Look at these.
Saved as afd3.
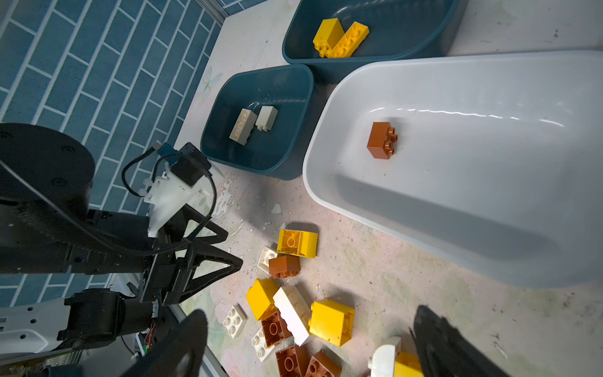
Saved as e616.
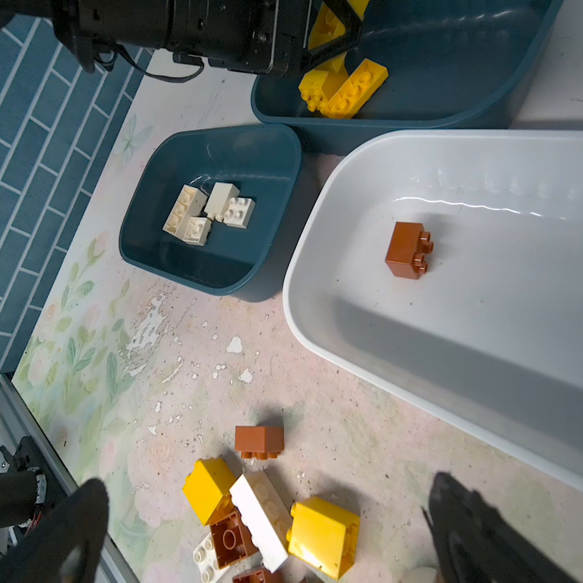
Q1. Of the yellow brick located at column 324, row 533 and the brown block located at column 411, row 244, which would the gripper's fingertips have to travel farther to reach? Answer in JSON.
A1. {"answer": "brown block"}

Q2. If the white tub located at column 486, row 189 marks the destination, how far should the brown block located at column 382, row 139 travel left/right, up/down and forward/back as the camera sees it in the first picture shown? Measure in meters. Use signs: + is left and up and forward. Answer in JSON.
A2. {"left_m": -0.089, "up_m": -0.055, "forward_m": -0.039}

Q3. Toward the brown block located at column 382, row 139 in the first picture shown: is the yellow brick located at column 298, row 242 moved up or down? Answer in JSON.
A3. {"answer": "up"}

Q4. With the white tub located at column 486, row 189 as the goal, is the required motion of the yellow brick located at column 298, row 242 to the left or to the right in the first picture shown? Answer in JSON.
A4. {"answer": "right"}

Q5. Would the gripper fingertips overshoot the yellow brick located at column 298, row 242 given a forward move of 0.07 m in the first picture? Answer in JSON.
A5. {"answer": false}

